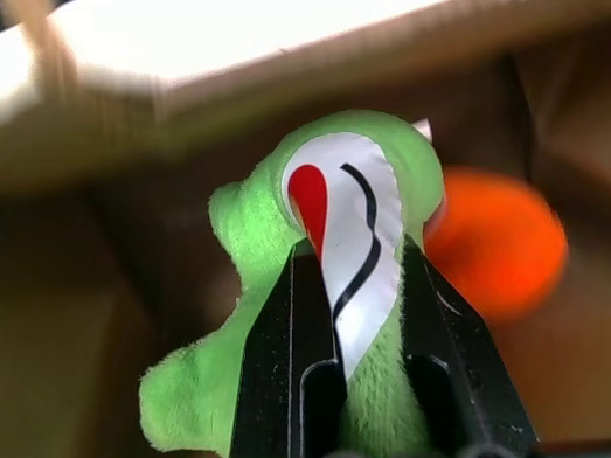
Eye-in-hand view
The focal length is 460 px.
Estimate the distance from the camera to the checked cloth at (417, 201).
Not in view
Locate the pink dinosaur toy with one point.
Pink dinosaur toy not visible
Find the green plush toy and give the pixel.
(234, 233)
